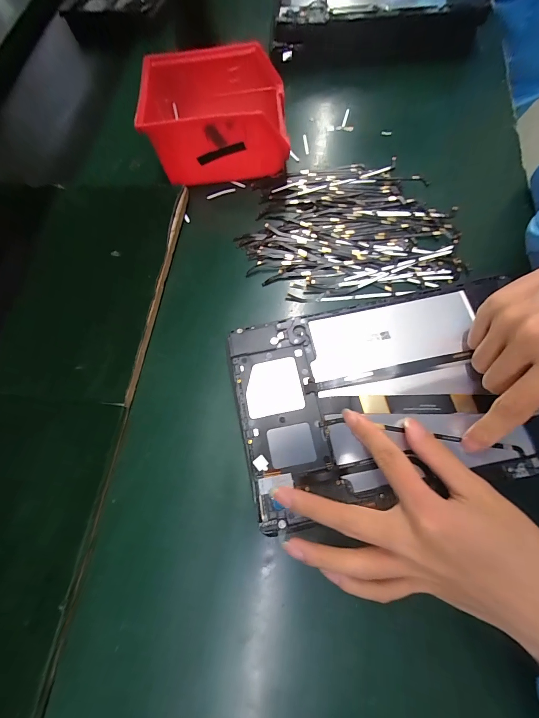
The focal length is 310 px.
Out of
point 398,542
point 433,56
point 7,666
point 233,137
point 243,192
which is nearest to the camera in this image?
point 398,542

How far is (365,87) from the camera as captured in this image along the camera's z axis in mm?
384

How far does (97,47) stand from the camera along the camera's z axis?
0.537 m

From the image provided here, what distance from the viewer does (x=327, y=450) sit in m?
0.217

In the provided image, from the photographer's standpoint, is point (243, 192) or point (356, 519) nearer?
point (356, 519)

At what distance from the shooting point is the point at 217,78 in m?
0.322

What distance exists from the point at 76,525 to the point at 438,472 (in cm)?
25.8

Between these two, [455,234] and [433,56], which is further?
[433,56]

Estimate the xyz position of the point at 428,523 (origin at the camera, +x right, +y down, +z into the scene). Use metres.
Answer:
(0.085, 0.088, 0.164)

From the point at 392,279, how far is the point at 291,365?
133mm

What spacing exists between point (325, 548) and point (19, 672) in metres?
0.217

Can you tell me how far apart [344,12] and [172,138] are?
10.87 inches

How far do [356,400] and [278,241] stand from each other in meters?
0.175

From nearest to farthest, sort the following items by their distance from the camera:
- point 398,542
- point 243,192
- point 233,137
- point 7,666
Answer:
point 398,542
point 7,666
point 233,137
point 243,192

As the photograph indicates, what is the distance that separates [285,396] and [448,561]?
136 mm

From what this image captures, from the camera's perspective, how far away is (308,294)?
28.9cm

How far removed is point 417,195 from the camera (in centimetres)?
31.0

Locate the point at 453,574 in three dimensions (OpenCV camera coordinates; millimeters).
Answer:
(100, 117, 166)

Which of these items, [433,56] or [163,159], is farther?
[433,56]

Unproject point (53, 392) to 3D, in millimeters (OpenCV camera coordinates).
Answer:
(-186, 29, 264)

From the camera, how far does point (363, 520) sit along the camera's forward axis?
7.12 inches

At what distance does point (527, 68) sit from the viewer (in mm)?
556

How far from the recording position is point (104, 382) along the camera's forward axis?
26.1 cm
